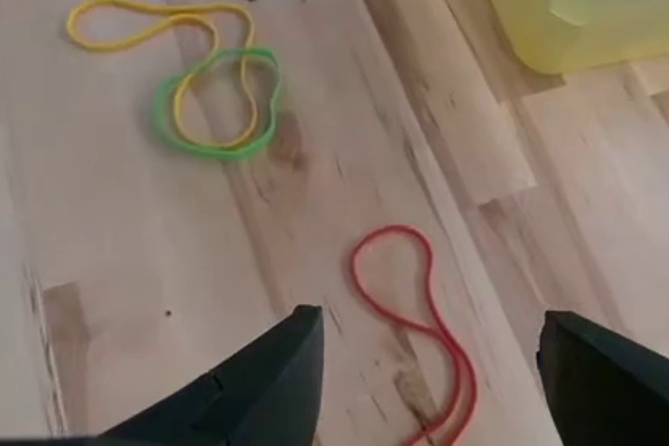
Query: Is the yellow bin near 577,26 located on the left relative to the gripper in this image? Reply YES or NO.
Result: NO.
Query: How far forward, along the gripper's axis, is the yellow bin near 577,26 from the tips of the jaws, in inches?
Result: 6.1 in.
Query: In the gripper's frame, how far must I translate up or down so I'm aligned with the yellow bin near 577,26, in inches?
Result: 2.4 in up.
